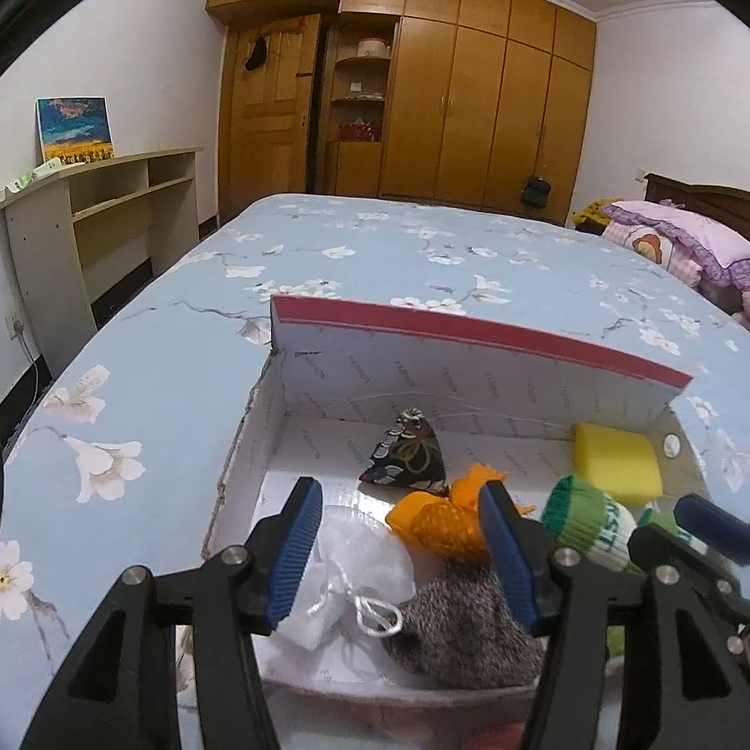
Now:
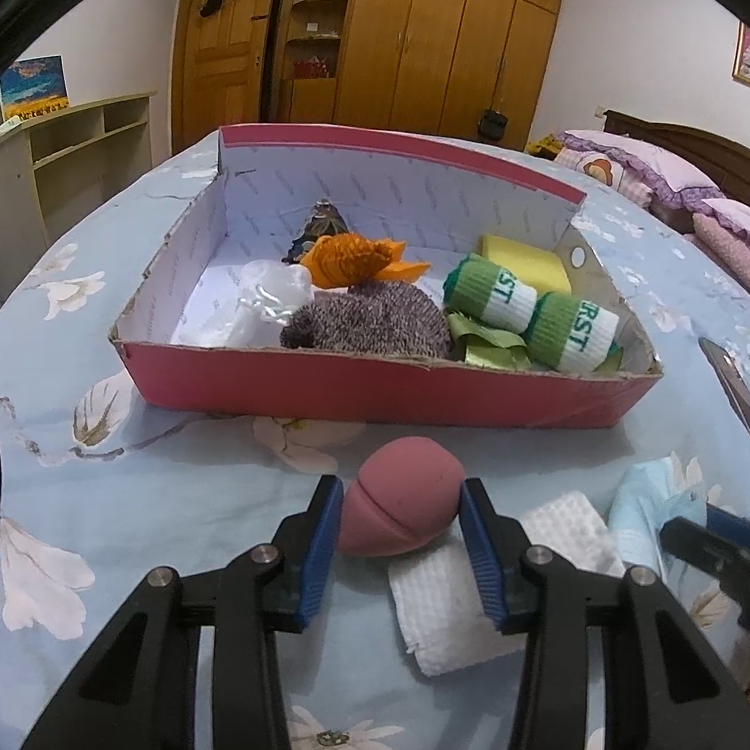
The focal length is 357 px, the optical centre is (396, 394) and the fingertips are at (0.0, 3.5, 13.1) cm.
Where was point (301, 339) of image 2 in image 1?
[408, 646]
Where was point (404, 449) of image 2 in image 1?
out of view
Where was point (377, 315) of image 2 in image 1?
[486, 616]
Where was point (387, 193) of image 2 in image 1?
[482, 387]
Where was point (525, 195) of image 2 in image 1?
[630, 384]
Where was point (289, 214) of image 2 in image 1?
[363, 401]
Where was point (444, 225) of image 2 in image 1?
[540, 416]
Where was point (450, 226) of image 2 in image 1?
[546, 417]
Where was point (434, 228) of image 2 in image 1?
[528, 419]
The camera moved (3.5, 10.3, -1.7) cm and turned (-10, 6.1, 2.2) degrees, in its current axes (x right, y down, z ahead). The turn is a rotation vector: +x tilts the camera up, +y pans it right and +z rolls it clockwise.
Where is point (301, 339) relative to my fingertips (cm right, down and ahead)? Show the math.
In image 1: (408, 646)
Lens distortion: too large to triangulate
Estimated depth ~ 14.9 cm
Right of the camera ~ -4.1 cm
Down from the camera ~ -2.4 cm
Offset = (right, down, depth) - fingertips = (-4.1, -2.4, 14.9) - (0.0, 3.5, 13.1) = (-4.1, -5.9, 1.8) cm
Would the fingertips close on that exact spot? no
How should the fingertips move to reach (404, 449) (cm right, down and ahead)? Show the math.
In image 1: out of view, so can't triangulate
Estimated depth ~ 12.1 cm
Right of the camera = (x - centre x) * depth / focal length = (404 - 396) * 12.1 / 357 = 0.3 cm
Down from the camera = (y - centre y) * depth / focal length = (449 - 394) * 12.1 / 357 = 1.9 cm
Offset = (right, down, depth) - fingertips = (0.3, 1.9, 12.1) - (0.0, 3.5, 13.1) = (0.3, -1.6, -1.0) cm
Would the fingertips close on that exact spot? maybe
